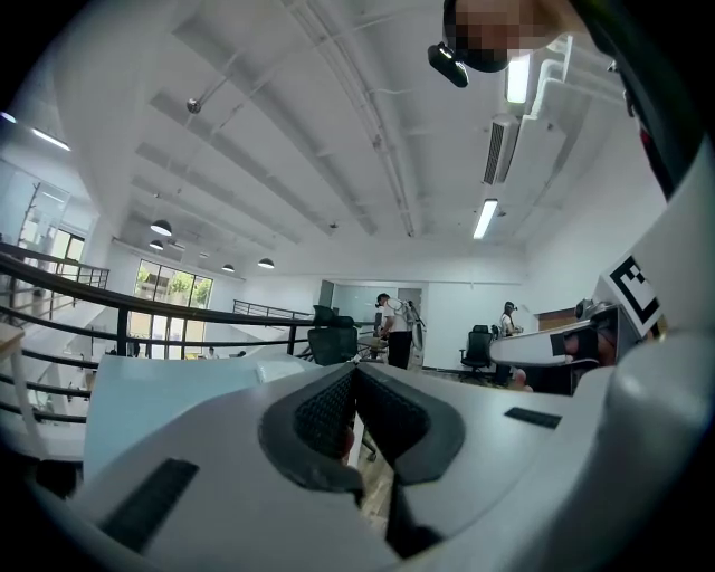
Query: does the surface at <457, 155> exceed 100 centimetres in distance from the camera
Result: yes
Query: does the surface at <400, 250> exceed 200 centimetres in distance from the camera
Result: yes
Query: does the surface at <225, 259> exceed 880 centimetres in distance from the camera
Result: no
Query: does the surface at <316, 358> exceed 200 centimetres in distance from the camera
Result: no
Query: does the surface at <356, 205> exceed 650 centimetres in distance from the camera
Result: no
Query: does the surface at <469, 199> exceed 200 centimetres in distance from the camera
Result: yes
